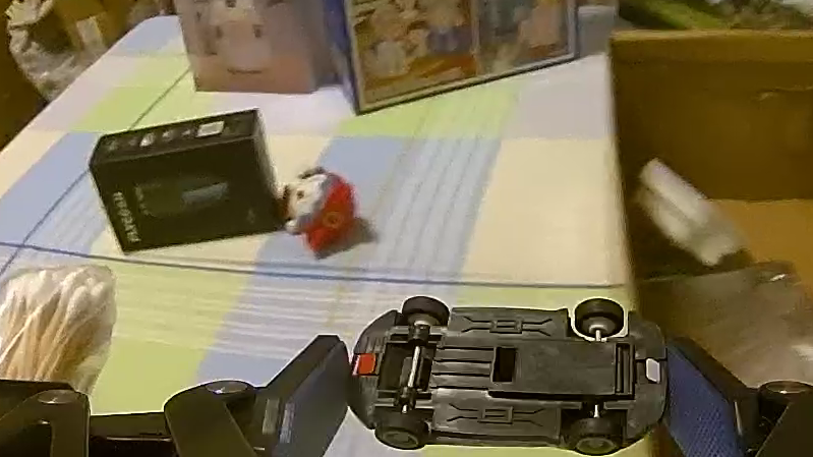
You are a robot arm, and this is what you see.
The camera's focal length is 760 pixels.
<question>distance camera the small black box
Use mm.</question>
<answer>498mm</answer>
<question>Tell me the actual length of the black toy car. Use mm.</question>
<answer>56mm</answer>
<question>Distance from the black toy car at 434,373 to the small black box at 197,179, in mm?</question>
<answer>416mm</answer>
